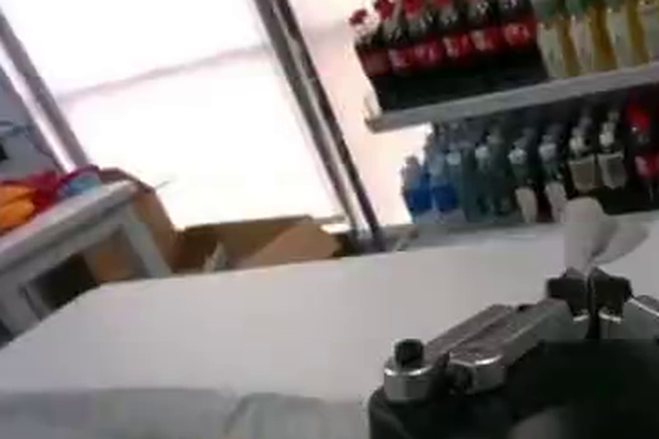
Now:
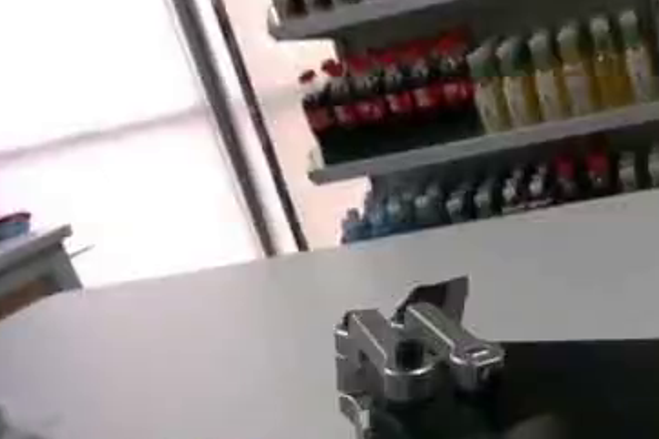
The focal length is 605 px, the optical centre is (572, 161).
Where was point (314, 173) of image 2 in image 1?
[370, 121]
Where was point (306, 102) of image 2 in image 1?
[359, 46]
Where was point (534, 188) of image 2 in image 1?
[604, 139]
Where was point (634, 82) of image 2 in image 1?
out of view
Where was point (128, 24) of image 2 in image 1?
out of view
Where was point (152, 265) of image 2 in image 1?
[230, 197]
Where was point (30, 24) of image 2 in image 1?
out of view
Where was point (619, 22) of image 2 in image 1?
out of view
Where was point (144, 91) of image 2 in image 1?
[207, 27]
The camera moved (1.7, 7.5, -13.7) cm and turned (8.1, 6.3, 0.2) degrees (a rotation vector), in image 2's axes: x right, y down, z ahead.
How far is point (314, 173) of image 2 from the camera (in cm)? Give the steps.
Match in image 1: (370, 121)
Lens distortion: small
With the camera's turn undone = (370, 121) rotated by (-8.1, -6.3, -0.2) degrees = (293, 208)
Disparity in y = 208 - 173 = 35 px
Pixels from centre = 208 - 161 = 47 px
Depth = (focal length * move down - pixels from centre * move ahead) / disparity = (605 * 7.5 - 47 * (-13.7)) / 35 = (4537.5 - (-643.9)) / 35 = 5181.4 / 35 = 148.0 cm
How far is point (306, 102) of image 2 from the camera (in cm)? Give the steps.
Match in image 1: (359, 46)
Lens distortion: small
With the camera's turn undone = (359, 46) rotated by (-8.1, -6.3, -0.2) degrees = (285, 131)
Disparity in y = 131 - 102 = 29 px
Pixels from centre = 131 - 161 = -30 px
Depth = (focal length * move down - pixels from centre * move ahead) / disparity = (605 * 7.5 - (-30) * (-13.7)) / 29 = (4537.5 - 411) / 29 = 4126.5 / 29 = 142.3 cm
